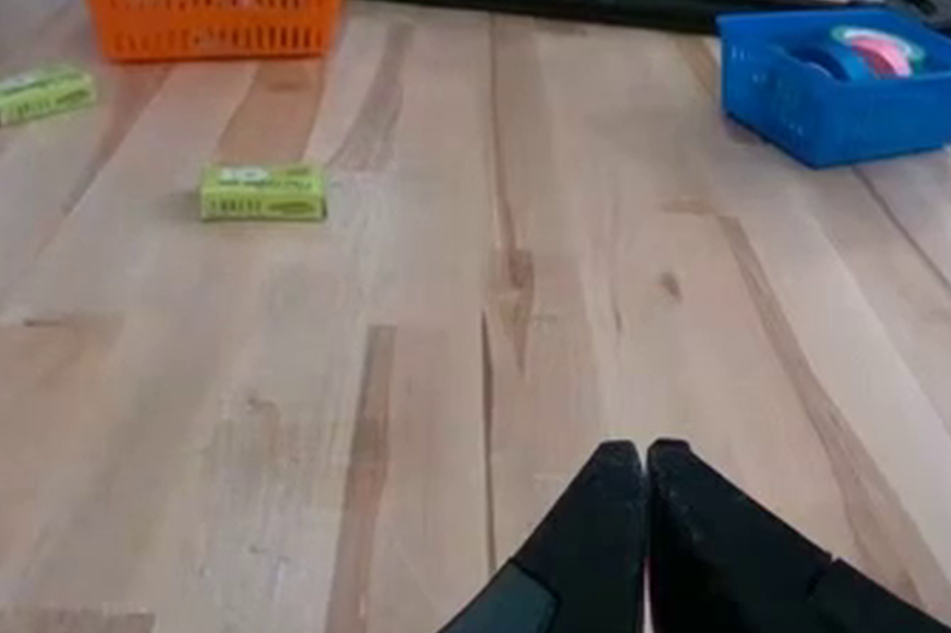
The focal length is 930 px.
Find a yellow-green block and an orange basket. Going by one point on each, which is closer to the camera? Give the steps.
Yellow-green block: at (248, 194), depth ~ 39.9 cm
Orange basket: at (177, 9), depth ~ 51.5 cm
Comparison: 39.9 < 51.5
Closer to the camera: yellow-green block
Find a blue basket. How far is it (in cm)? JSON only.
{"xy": [841, 123], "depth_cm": 50.9}
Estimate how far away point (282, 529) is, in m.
0.268
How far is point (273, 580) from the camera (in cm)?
25.4
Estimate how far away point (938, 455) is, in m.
0.336
